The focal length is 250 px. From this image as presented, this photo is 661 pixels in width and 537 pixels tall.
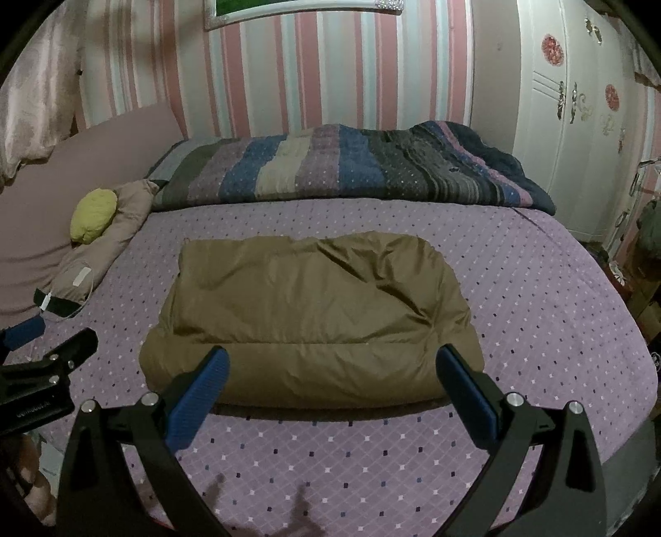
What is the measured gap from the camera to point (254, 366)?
0.270 m

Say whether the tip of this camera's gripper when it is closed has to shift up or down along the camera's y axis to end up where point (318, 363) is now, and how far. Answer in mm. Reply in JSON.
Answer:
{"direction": "down", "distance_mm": 64}

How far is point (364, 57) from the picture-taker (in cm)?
125.0

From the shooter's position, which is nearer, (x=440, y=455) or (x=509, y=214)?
(x=440, y=455)

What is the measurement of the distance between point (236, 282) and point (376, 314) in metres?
0.198

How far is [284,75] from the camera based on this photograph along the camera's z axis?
1.349 metres

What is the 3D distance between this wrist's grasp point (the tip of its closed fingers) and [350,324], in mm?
179

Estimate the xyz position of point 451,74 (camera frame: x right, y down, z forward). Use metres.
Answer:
(0.860, -1.408, 1.254)

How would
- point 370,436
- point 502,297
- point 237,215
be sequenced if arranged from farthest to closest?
point 237,215
point 502,297
point 370,436

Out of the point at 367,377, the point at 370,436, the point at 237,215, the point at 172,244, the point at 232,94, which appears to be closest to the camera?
the point at 367,377

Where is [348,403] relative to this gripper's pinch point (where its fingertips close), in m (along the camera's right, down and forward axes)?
(0.019, 0.117, 0.140)

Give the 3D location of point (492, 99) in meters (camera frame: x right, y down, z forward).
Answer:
(1.050, -1.118, 1.122)

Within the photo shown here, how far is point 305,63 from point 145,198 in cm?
132.1

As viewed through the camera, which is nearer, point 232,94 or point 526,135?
point 526,135

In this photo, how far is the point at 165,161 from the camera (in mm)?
1103

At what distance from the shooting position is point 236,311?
1.035ft

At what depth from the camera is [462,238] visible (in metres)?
0.689

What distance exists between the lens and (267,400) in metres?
0.276

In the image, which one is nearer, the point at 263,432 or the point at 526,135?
the point at 263,432

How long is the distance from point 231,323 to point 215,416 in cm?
16.0

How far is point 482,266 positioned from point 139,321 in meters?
0.872

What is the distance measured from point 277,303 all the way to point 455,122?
1.830 metres

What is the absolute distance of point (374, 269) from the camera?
36.6 centimetres

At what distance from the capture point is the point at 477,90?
125.1 centimetres

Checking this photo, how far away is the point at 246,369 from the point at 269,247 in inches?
7.58

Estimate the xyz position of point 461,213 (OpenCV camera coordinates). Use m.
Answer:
(0.463, -0.207, 0.803)

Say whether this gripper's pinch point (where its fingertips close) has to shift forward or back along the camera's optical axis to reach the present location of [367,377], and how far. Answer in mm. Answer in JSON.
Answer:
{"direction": "forward", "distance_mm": 133}
